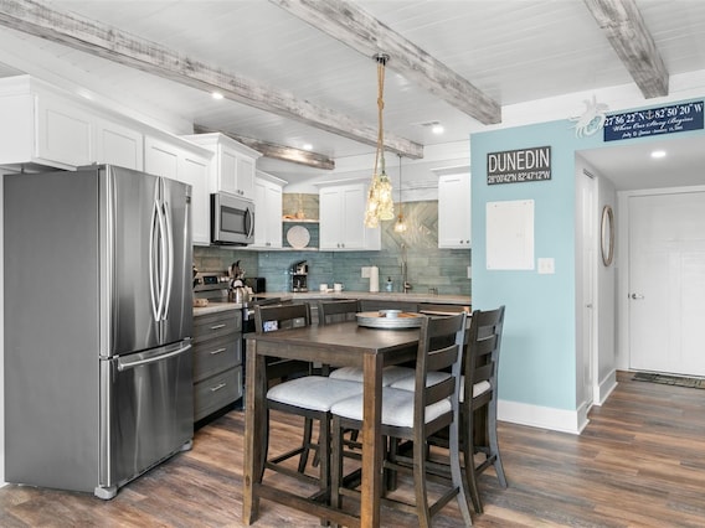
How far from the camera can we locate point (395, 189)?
20.2ft

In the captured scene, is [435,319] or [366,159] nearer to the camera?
[435,319]

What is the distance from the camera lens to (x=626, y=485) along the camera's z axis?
2.90 metres

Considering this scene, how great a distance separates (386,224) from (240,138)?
202 centimetres

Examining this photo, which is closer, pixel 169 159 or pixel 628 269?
pixel 169 159

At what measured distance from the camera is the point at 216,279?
5189 millimetres

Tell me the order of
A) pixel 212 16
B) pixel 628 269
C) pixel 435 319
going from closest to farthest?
pixel 435 319, pixel 212 16, pixel 628 269

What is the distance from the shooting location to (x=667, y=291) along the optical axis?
572 centimetres

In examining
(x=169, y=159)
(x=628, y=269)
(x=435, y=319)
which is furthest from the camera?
(x=628, y=269)

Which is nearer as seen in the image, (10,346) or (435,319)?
(435,319)

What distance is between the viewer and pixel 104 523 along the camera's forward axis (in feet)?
8.28

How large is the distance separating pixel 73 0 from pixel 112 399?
2043 millimetres

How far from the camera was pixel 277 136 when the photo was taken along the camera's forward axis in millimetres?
5285

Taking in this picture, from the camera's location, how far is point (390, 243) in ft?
20.4

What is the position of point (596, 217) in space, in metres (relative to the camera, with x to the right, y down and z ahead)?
(2.17, -0.41, 4.64)

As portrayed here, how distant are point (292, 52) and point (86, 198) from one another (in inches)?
58.3

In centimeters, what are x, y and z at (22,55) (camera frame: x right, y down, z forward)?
(-195, -124, 312)

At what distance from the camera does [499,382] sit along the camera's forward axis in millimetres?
4149

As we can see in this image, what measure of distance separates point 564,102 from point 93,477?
3974 mm

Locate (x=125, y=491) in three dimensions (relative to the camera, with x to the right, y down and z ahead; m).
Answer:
(-1.24, 1.25, 2.88)

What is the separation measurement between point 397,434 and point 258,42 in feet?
7.62

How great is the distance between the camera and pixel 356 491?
7.71ft

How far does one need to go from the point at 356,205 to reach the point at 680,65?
3490mm
